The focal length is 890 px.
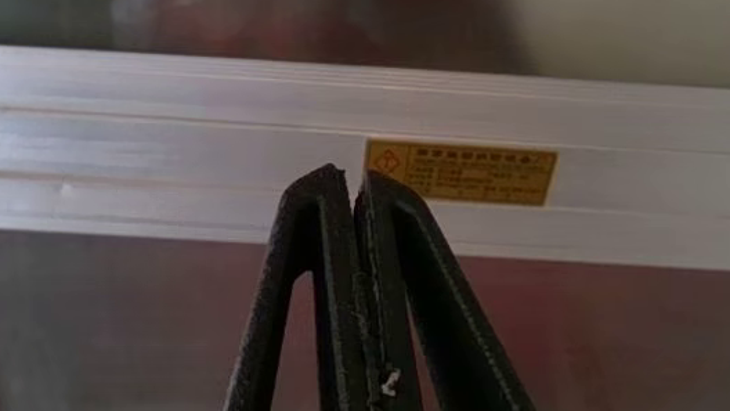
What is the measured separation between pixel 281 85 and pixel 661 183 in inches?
7.45

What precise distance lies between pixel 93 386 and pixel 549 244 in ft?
0.964

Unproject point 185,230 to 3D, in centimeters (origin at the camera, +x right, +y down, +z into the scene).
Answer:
(-9.6, 1.3, 46.6)

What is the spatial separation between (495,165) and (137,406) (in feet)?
0.934

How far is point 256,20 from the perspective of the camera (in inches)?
15.79

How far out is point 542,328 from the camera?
0.517m

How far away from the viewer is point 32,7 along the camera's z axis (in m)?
0.397

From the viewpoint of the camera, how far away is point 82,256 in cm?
48.2

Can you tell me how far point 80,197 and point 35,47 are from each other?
83 millimetres

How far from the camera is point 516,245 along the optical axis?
471mm

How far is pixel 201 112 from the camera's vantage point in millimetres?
427

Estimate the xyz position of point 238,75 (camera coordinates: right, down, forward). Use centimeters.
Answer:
(-6.1, -6.1, 41.7)

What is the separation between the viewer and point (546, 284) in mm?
495

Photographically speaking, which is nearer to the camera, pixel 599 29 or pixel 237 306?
pixel 599 29

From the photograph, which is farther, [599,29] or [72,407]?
[72,407]

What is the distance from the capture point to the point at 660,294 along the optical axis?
500 mm

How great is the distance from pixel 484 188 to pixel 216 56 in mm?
145

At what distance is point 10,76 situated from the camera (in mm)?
416

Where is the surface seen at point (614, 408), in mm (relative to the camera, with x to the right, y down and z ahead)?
(150, 124, 564)

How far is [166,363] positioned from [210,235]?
0.113m
